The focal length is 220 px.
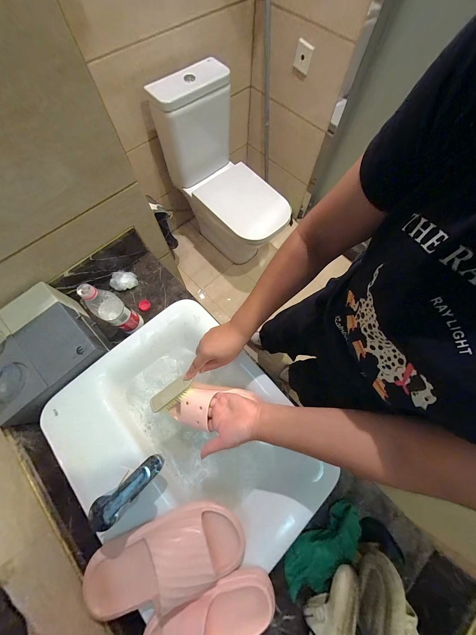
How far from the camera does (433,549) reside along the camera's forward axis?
0.482 m

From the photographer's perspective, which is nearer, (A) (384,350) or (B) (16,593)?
(A) (384,350)

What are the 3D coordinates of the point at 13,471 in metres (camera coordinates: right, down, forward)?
(-0.431, 0.296, 0.422)

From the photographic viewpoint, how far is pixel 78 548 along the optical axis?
410 millimetres

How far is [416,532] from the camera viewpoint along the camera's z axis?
1.605 ft

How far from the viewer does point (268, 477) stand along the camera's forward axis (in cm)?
49.2

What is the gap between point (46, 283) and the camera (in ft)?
1.899

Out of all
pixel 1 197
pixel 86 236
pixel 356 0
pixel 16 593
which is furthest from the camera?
pixel 356 0

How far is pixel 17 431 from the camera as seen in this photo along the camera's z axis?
478 millimetres

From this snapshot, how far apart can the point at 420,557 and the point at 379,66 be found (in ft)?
5.265

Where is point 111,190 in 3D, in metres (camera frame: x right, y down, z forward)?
(-0.306, -0.306, 0.531)

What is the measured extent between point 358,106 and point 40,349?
154.9cm

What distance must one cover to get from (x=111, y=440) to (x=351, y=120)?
1.598 meters

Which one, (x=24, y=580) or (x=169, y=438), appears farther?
(x=169, y=438)

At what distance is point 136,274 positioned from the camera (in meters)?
0.714

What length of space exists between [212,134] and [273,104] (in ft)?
1.149

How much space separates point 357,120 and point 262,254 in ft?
2.668

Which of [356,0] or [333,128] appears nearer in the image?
[356,0]

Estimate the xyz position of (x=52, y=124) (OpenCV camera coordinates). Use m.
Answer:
(-0.334, -0.348, 0.398)

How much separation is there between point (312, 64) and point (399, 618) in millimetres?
1716

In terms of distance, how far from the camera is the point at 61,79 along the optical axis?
0.371 m

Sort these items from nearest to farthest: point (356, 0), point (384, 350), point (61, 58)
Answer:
point (384, 350) → point (61, 58) → point (356, 0)

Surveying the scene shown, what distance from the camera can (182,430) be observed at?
527 mm
